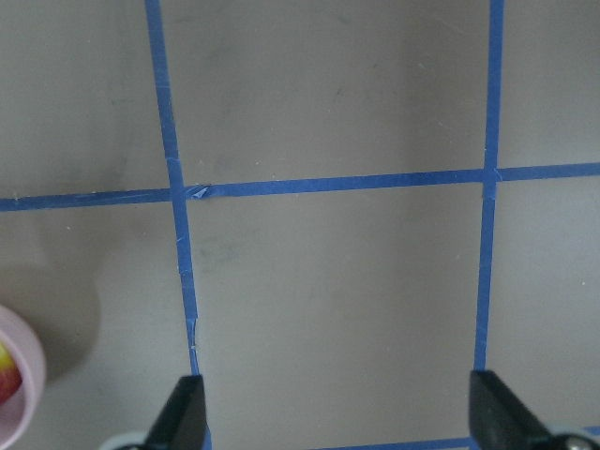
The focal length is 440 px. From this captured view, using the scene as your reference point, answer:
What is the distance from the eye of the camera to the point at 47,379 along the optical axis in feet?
1.159

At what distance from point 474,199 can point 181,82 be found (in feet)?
0.757

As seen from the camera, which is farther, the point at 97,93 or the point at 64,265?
the point at 64,265

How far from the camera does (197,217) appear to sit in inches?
12.81

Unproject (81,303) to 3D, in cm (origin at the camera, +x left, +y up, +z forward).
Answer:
(17.1, -6.0, 33.8)

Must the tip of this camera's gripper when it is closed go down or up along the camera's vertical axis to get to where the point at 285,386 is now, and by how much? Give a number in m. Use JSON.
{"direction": "down", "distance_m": 0.076}

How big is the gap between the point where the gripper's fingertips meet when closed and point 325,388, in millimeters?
218

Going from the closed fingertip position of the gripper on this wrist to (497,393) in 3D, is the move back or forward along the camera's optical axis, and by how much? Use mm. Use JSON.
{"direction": "back", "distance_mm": 33}

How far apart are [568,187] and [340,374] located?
0.231m

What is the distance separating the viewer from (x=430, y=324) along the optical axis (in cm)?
35.4

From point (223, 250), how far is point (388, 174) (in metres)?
0.137

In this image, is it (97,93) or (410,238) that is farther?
(410,238)

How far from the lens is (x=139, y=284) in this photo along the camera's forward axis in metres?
0.336

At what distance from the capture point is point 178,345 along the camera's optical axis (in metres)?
0.350

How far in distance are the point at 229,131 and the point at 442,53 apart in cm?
15.9

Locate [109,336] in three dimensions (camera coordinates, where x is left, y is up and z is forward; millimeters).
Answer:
(153, -87, 346)

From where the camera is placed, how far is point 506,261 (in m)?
0.343

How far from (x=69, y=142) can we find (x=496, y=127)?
307 millimetres

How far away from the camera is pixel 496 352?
1.190ft

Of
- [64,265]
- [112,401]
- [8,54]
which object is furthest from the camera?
[112,401]

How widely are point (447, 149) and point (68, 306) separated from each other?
31.2 cm

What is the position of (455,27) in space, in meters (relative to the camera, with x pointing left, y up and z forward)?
(-0.106, 0.137, 0.300)

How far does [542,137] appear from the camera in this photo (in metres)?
0.321

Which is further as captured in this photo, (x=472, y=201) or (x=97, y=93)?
(x=472, y=201)

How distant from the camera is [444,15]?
29.8cm

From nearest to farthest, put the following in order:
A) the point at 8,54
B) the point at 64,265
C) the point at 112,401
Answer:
the point at 8,54
the point at 64,265
the point at 112,401

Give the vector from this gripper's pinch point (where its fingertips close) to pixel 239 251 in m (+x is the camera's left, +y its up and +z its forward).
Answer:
(0.059, 0.038, 0.172)
